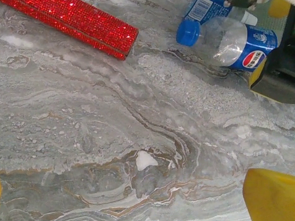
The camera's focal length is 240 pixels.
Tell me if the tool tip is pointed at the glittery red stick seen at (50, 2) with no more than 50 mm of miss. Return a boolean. False
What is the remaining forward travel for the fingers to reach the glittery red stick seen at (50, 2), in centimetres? 19.5 cm
